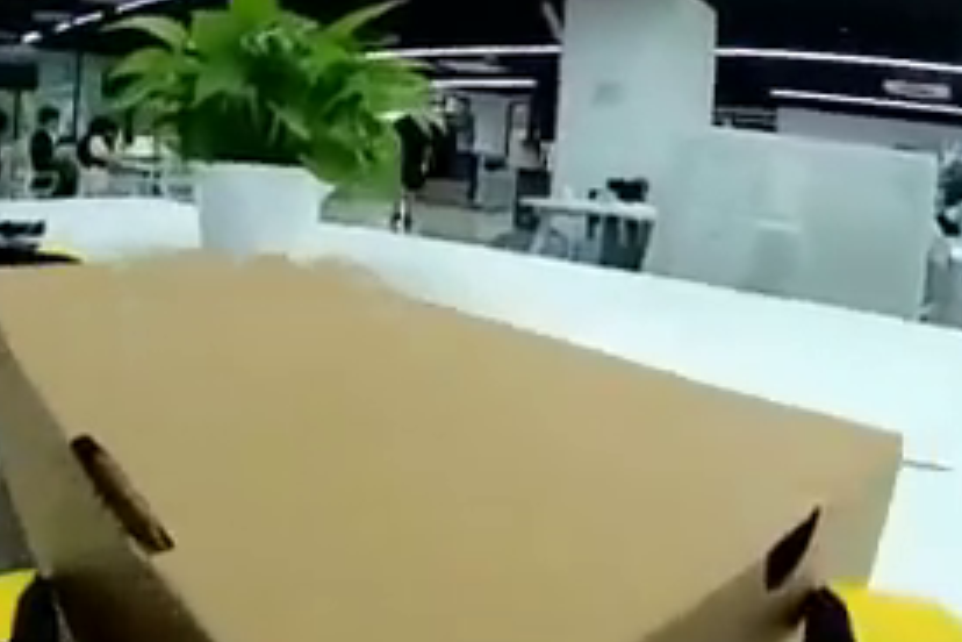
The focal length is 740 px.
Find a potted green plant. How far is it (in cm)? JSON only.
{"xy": [259, 113], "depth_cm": 75.4}
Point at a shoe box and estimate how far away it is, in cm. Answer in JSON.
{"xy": [416, 563], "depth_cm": 9.2}
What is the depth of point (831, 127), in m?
5.014
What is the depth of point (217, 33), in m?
0.759
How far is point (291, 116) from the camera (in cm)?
75.1
